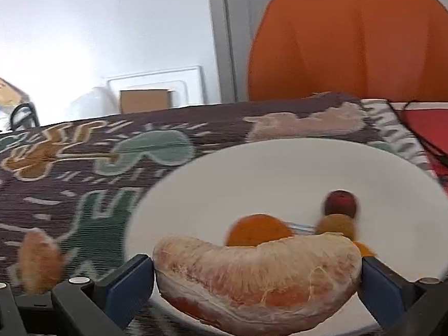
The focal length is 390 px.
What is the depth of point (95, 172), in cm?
38.3
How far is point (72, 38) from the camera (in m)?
1.609
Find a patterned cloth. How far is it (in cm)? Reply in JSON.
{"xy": [75, 182], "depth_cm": 36.5}
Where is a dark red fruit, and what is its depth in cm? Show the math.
Location: (338, 201)
Endpoints: (324, 201), (357, 205)
Span in the image = √((357 - 324)² + (205 - 201)²) = 33 px
True span ≈ 2.3 cm
Depth = focal length × true span / span in the image = 390 × 2.3 / 33 = 27.2 cm
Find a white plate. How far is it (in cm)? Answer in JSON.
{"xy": [407, 219], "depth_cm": 23.4}
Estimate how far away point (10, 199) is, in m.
0.341
